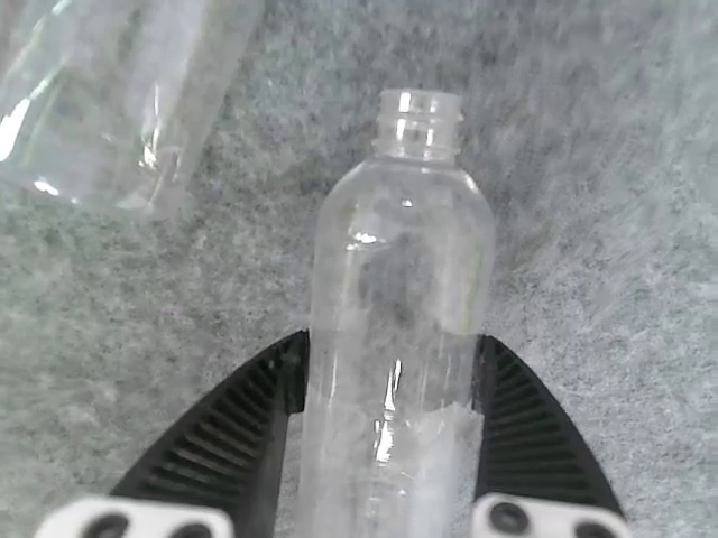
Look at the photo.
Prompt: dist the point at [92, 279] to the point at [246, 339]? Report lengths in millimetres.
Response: 43 mm

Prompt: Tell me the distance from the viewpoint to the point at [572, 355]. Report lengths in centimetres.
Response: 15.4 cm

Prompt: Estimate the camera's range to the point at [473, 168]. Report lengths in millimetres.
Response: 137 mm

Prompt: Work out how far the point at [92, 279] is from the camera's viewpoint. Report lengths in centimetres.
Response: 13.6 cm

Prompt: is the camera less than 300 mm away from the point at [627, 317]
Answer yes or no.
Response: yes

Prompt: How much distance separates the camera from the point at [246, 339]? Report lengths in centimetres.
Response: 14.4 cm

